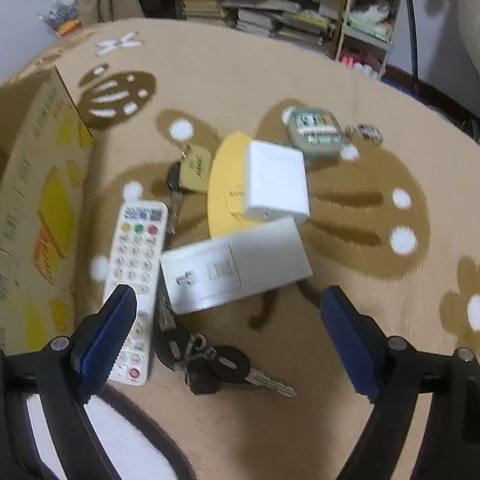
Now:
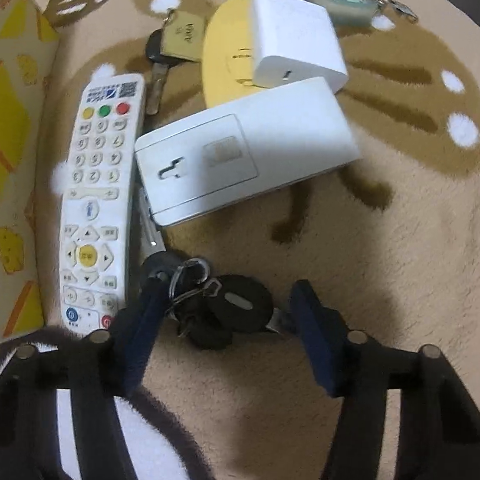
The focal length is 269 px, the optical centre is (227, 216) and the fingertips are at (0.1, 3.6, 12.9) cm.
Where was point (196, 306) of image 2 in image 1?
[200, 364]
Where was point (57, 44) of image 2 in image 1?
[92, 148]
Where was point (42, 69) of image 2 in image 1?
[82, 172]
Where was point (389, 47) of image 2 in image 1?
[350, 177]
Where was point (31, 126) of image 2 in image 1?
[75, 221]
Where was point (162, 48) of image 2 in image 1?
[180, 181]
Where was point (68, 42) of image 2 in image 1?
[101, 149]
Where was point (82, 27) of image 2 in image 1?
[113, 138]
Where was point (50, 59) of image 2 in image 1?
[88, 163]
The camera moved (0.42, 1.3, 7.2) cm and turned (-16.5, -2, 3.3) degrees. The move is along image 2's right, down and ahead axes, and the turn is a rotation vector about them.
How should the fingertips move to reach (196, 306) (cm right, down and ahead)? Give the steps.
In image 1: (200, 364)
Lens distortion: too large to triangulate
Depth by eye ≈ 11.1 cm
Right of the camera ≈ -1.3 cm
Down from the camera ≈ 3.9 cm
Offset = (right, down, depth) - fingertips = (-1.3, 3.9, 11.1) - (0.1, 3.6, 12.9) = (-1.4, 0.3, -1.8) cm
Is that point where the fingertips would close? yes
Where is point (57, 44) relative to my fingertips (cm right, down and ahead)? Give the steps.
In image 1: (92, 148)
Lens distortion: too large to triangulate
Depth by eye ≈ 16.3 cm
Right of the camera ≈ -15.0 cm
Down from the camera ≈ -15.2 cm
Offset = (right, down, depth) - fingertips = (-15.0, -15.2, 16.3) - (0.1, 3.6, 12.9) = (-15.1, -18.8, 3.4) cm
Is that point where the fingertips would close? no
